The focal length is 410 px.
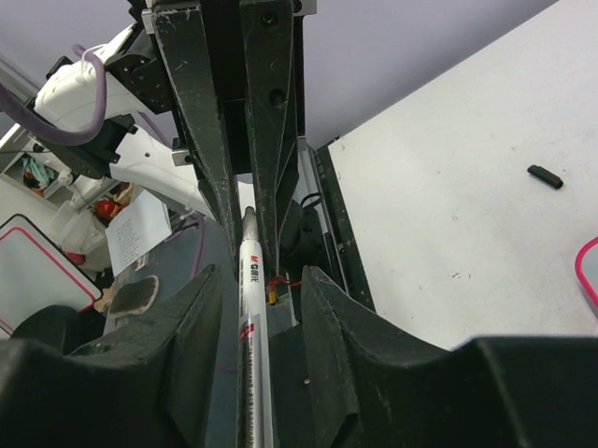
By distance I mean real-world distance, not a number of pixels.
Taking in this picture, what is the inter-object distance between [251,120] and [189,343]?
4.68 inches

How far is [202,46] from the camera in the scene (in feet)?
0.554

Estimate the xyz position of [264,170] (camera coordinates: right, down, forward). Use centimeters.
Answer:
(-1.6, -2.4, 18.4)

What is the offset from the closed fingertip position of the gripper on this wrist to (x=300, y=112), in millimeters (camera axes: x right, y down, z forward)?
(15, -79, 74)

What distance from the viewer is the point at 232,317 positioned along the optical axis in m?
0.668

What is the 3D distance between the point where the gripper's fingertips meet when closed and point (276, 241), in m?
0.041

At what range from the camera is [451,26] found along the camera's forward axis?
2.293 ft

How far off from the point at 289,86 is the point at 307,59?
0.560 metres

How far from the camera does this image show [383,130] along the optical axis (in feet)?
2.368

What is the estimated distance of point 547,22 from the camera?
638 mm

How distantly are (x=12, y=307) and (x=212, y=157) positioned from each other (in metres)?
1.207

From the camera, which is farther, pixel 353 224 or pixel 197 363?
pixel 353 224

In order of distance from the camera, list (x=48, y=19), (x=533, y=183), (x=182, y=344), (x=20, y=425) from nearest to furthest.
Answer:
(x=20, y=425), (x=182, y=344), (x=533, y=183), (x=48, y=19)

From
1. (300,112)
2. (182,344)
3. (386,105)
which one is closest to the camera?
(182,344)

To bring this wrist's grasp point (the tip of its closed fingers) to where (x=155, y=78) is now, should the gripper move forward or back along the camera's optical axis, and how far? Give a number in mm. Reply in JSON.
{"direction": "forward", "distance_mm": 153}

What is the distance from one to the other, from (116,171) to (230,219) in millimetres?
382

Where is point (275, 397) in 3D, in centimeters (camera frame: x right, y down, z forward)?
(-3.3, 23.5, 54.7)

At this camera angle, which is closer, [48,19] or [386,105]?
[48,19]

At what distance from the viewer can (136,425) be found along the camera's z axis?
54 mm

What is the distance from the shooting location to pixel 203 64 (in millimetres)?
172

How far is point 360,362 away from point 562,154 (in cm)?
55.2

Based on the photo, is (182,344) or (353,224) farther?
(353,224)

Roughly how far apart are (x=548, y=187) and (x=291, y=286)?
14.27 inches

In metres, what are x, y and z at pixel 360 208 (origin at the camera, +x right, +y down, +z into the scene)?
(0.096, -0.025, 0.653)

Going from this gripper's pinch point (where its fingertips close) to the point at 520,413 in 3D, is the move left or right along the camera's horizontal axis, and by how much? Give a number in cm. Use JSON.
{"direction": "right", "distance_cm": 3.1}

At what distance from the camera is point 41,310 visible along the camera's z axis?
106.6 cm

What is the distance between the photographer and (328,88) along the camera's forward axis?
74.9 cm
